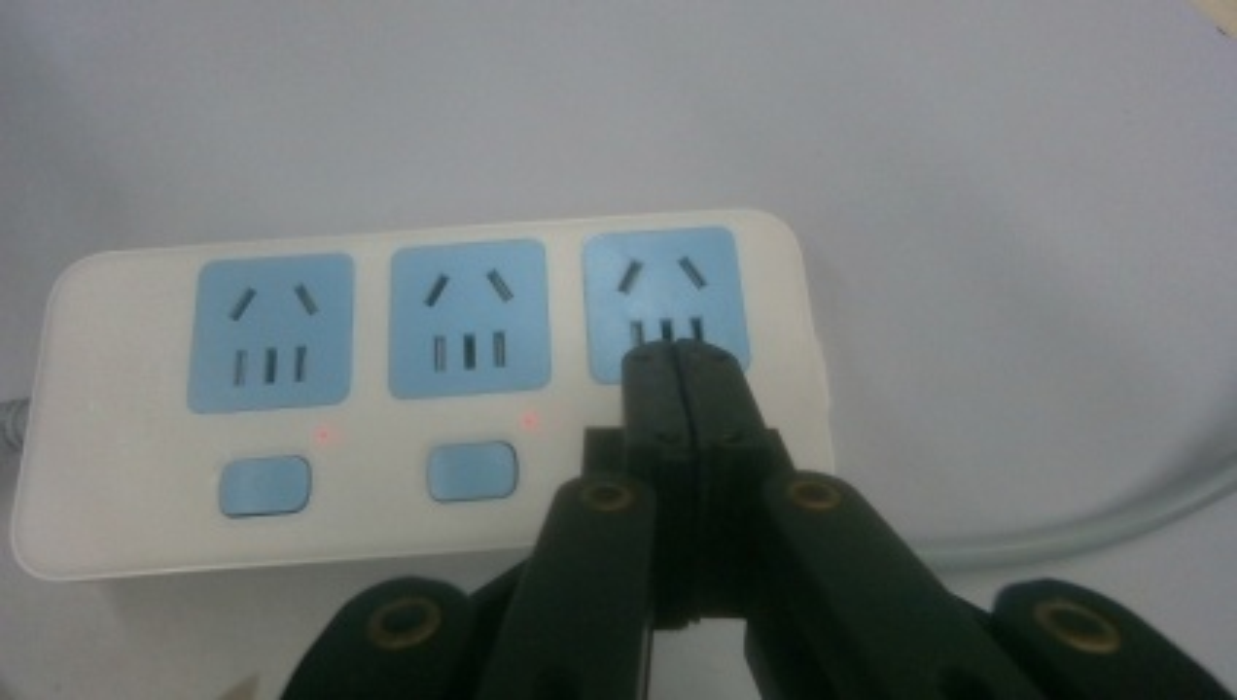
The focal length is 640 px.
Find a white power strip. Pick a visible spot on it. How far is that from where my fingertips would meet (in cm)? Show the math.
Where the fingertips would meet: pixel (667, 386), depth ≈ 11.2 cm
White power strip: pixel (319, 401), depth ≈ 13.1 cm
Forward = object depth - fingertip depth = 13.1 - 11.2 = 1.9 cm
Right of the fingertips ≈ -7.1 cm
Down from the fingertips ≈ 0.4 cm
Total distance = √(forward² + right² + down²) = √(1.9² + (-7.1)² + 0.4²) = 7.4 cm
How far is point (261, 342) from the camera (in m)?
0.13
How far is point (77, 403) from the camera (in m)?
0.13
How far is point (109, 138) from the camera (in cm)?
17.9
